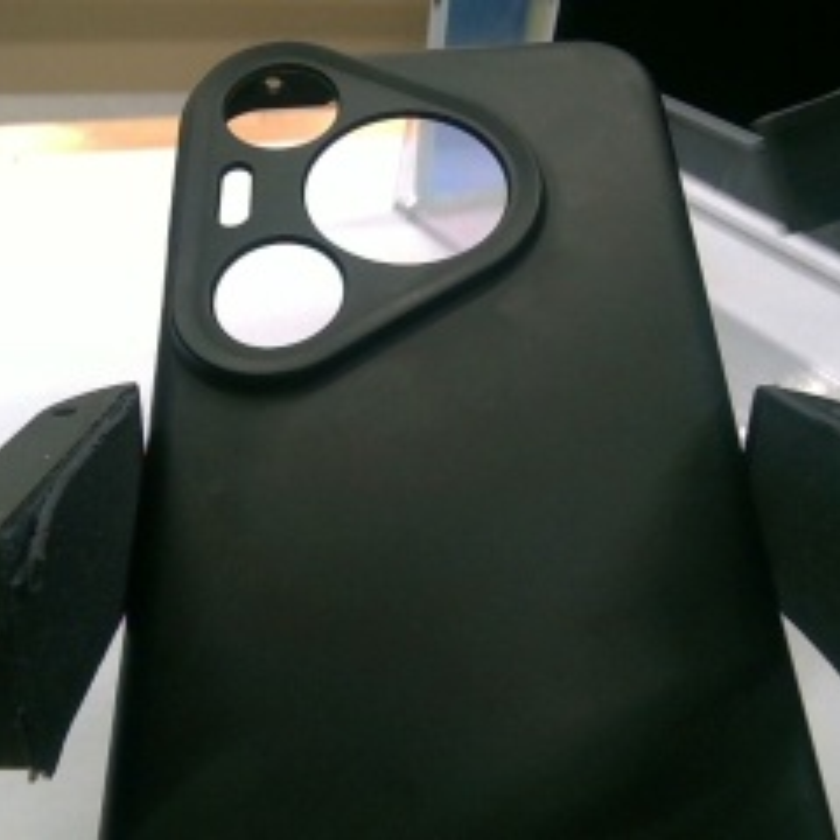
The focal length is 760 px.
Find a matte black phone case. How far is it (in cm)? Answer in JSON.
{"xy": [460, 649], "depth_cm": 8.5}
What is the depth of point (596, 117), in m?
0.113
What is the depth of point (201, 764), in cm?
8.2
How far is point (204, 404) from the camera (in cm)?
9.7
